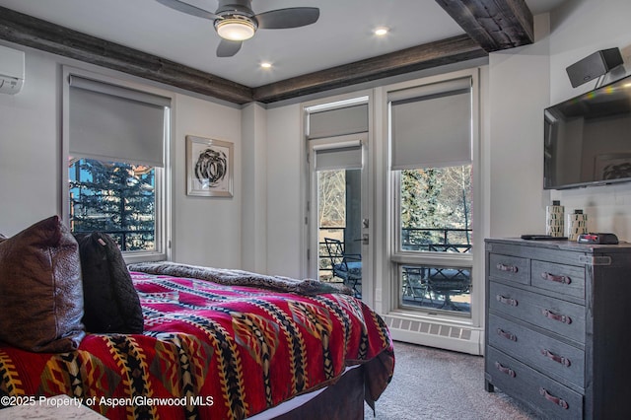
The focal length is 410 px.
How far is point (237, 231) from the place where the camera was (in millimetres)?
4723

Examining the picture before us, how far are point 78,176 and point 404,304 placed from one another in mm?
3180

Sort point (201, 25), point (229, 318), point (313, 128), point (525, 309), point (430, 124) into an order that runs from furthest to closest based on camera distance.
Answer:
point (313, 128)
point (430, 124)
point (201, 25)
point (525, 309)
point (229, 318)

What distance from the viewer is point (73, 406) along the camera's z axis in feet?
2.14

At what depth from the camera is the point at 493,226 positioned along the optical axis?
3.15 metres

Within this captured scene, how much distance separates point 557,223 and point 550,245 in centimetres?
52

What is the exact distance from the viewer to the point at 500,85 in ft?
10.2

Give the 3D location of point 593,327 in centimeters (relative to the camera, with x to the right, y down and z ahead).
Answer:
(128, 54, 189)

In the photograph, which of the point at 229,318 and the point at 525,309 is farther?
the point at 525,309

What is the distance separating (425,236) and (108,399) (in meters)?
3.17

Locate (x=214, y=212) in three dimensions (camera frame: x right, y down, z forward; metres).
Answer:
(-1.11, 0.03, 4.48)

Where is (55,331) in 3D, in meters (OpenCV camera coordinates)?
(-0.70, 0.33, 1.10)

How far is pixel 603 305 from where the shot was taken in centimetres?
190

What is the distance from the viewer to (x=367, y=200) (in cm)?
409

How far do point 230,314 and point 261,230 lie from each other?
3.16 metres

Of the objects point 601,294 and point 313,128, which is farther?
point 313,128

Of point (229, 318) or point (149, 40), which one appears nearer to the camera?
point (229, 318)

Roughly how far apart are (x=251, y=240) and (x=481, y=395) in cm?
286

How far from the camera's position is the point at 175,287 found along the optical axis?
212cm

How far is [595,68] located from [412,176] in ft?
5.76

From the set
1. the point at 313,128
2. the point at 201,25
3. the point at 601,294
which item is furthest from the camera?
the point at 313,128

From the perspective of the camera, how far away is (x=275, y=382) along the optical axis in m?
1.53

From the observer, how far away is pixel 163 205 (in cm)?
409
